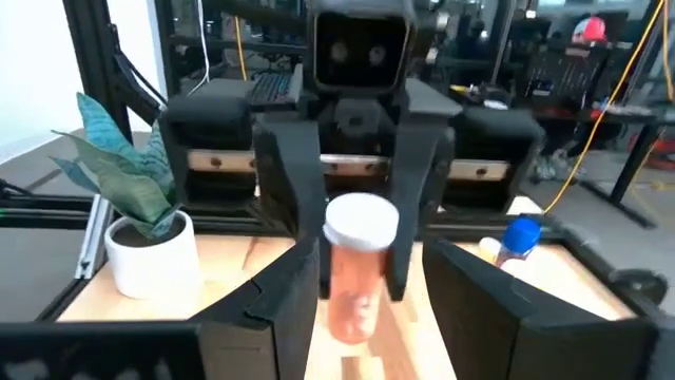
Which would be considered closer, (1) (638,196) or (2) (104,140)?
(2) (104,140)

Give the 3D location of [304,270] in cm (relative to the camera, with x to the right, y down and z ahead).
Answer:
(-0.9, 1.9, 8.0)

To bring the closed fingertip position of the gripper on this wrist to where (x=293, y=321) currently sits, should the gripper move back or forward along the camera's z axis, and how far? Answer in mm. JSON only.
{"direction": "back", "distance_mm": 38}

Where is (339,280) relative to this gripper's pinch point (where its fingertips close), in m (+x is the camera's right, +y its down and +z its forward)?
(-0.012, 0.018, 0.027)

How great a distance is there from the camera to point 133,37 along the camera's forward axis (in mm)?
2866

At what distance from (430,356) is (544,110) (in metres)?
2.05

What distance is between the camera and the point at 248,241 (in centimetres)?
53.4

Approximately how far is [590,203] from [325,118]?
10.554 feet

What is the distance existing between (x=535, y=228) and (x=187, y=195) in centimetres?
44.4

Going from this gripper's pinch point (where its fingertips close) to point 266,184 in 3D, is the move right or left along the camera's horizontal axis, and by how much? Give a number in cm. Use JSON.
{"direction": "left", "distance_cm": 4.7}

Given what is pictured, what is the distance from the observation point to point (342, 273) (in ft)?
0.44

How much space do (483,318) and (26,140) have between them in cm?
355.5

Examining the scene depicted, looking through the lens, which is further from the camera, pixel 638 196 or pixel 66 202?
pixel 638 196

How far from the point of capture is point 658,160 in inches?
125.67

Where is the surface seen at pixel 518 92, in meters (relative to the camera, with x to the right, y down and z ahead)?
(1.030, -0.574, 2.009)

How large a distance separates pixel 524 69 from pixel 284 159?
218.3cm

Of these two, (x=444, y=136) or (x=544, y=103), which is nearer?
(x=444, y=136)

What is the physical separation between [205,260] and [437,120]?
42.0cm

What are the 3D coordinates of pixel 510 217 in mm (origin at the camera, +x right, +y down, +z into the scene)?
(309, 52, 630)

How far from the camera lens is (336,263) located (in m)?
0.13

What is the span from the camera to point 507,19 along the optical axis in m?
3.12

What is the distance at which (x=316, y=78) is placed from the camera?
0.17 metres

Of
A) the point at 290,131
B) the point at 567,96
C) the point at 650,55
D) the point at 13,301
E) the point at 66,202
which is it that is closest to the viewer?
the point at 290,131

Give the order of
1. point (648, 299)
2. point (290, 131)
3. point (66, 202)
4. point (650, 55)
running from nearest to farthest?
1. point (290, 131)
2. point (648, 299)
3. point (66, 202)
4. point (650, 55)

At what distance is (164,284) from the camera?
0.41 metres

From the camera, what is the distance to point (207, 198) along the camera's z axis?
0.19m

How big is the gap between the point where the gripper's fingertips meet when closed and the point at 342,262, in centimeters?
2.6
